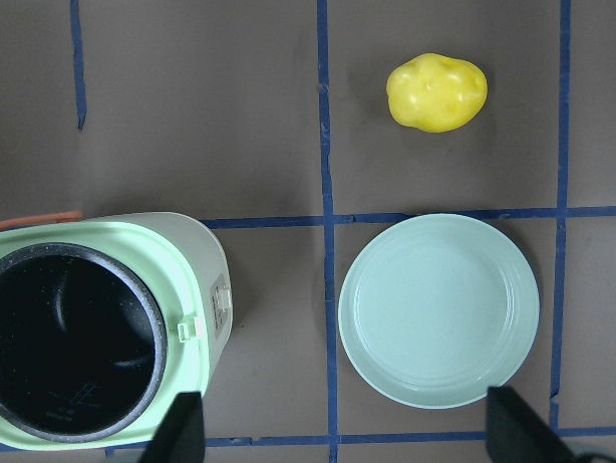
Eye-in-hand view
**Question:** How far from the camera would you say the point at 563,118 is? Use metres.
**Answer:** 0.464 metres.

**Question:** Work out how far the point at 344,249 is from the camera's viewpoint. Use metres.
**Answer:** 0.486 metres.

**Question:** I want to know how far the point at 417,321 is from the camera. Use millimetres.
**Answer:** 485 millimetres.

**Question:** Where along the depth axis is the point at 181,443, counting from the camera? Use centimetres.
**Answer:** 12.3 centimetres.

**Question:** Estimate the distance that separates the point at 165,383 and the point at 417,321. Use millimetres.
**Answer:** 270 millimetres.

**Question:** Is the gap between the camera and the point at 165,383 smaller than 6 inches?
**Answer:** No.

